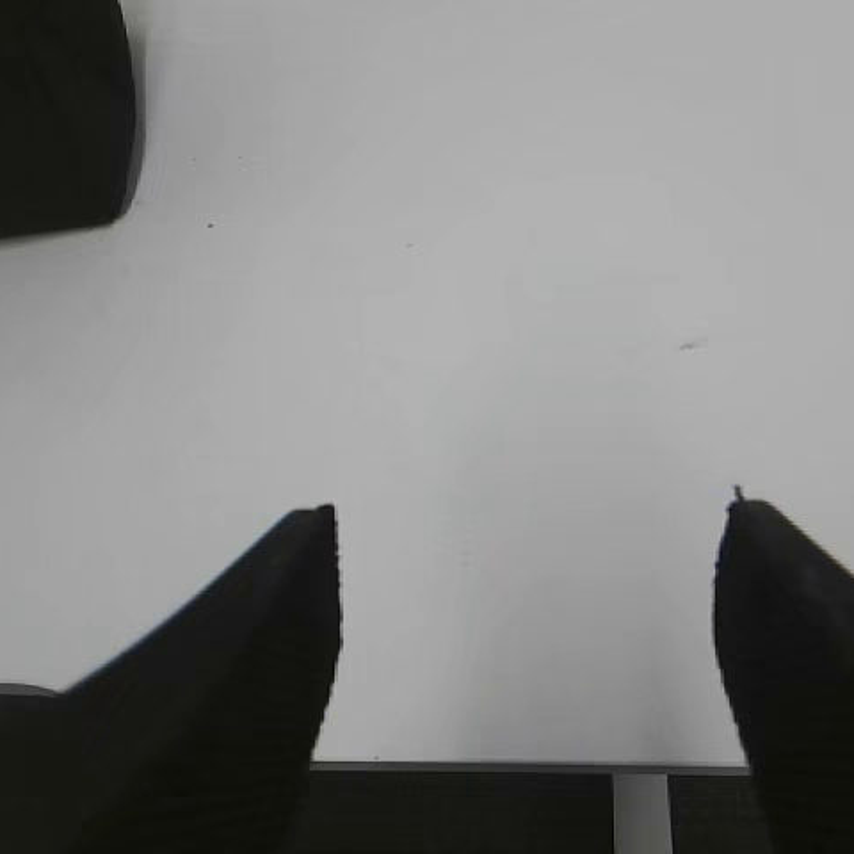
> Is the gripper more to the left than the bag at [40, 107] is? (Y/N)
N.
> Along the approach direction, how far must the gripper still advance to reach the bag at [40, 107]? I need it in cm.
About 29.8 cm.
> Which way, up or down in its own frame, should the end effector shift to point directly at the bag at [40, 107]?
Up.
